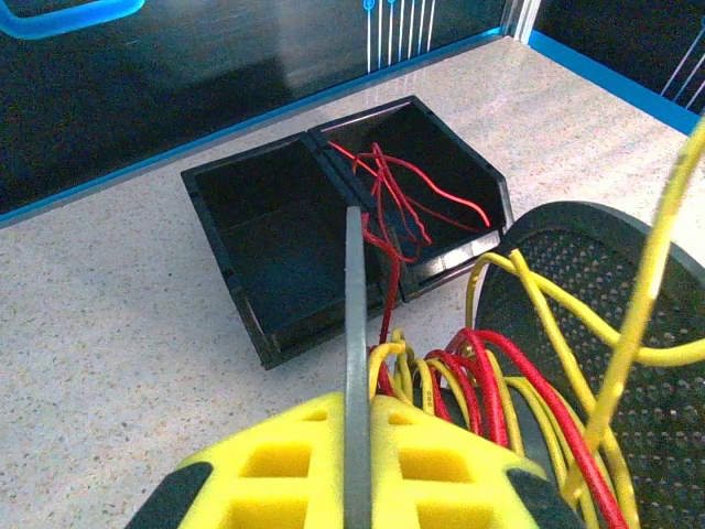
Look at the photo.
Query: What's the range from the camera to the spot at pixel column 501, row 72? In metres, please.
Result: 0.603 metres
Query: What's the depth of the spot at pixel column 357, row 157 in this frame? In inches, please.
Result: 16.5 inches
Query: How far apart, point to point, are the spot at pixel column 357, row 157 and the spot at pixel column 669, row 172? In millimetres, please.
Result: 357 millimetres
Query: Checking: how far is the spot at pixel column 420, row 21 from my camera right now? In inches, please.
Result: 24.0 inches
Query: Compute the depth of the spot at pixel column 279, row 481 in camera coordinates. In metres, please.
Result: 0.061 metres
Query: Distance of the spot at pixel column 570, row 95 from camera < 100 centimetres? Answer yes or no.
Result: yes
